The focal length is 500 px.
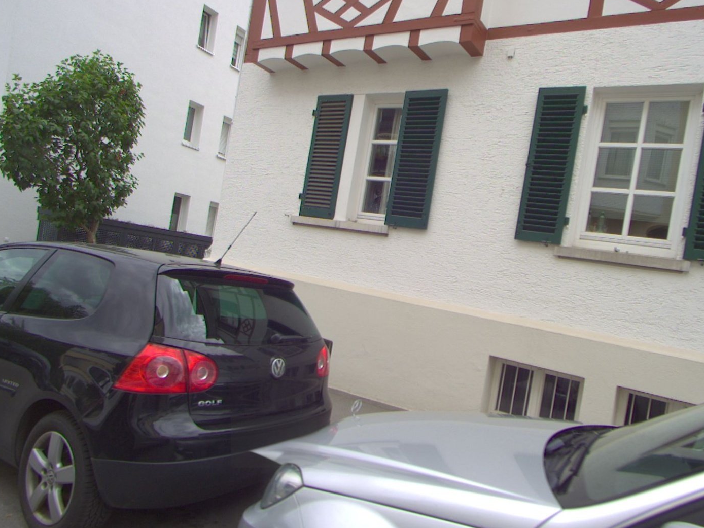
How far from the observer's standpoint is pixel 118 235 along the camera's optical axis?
1248 centimetres

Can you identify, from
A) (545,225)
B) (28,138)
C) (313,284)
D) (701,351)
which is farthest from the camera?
(28,138)

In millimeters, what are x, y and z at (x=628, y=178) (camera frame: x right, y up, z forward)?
(2847, 850, 4916)

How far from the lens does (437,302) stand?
562cm

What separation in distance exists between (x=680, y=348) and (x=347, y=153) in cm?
438

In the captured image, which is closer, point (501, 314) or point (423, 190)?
point (501, 314)

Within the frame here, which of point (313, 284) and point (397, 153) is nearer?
point (397, 153)

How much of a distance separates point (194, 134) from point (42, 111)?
6.36 m

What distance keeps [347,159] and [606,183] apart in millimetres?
3177

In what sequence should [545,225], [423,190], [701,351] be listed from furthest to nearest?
[423,190] → [545,225] → [701,351]

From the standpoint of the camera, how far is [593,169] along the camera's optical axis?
496 centimetres

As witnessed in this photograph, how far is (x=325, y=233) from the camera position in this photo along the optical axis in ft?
22.0

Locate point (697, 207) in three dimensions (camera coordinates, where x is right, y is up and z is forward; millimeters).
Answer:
(3051, 482, 4153)

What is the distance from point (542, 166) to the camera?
503 centimetres

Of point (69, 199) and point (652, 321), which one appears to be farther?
point (69, 199)

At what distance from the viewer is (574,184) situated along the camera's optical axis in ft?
16.0

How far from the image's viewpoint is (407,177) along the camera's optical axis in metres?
5.95

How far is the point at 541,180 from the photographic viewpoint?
16.4 feet

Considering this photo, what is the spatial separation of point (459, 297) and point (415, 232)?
0.94m

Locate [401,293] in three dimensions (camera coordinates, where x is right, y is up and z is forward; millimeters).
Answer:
(602, -345, 5932)

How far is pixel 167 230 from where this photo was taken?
44.9 feet

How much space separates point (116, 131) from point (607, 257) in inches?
376

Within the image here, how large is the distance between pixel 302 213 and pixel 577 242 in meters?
3.58
